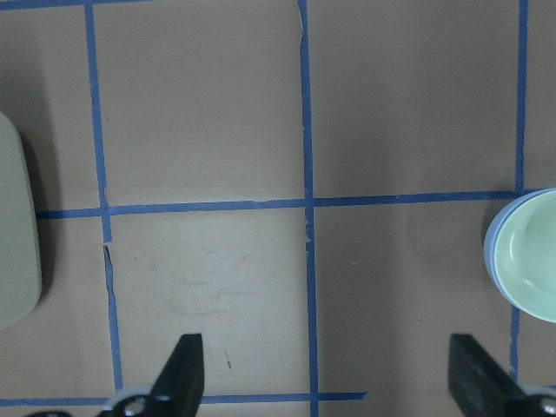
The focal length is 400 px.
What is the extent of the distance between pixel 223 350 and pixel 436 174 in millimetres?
329

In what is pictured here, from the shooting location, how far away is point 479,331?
1.581ft

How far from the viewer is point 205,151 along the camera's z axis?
0.469 m

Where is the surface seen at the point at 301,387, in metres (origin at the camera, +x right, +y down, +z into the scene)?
(0.026, 0.219, 0.496)

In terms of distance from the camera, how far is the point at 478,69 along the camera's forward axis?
45.0cm

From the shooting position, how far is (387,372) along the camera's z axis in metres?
0.490

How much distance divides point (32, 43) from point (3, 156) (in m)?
0.138

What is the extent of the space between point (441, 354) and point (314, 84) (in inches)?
13.96

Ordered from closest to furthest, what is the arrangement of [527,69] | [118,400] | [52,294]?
[118,400]
[527,69]
[52,294]

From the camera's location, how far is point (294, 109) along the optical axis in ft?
1.513

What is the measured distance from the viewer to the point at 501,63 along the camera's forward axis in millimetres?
448

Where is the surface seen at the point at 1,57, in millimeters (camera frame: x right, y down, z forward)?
(-324, -178, 466)

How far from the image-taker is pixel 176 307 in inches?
19.27

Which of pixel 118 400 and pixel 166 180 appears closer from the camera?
pixel 118 400

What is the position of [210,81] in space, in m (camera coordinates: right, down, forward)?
(-0.079, -0.148, 0.461)

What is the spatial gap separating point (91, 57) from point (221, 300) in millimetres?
321

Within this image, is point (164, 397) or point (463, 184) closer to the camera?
point (164, 397)

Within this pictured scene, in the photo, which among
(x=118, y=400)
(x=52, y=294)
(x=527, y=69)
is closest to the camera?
(x=118, y=400)

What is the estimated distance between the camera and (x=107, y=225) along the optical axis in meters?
0.482

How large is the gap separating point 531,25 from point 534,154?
14.2 cm

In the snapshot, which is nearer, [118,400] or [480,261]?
[118,400]

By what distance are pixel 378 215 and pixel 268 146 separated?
151 mm

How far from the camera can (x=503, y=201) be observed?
46.6 cm
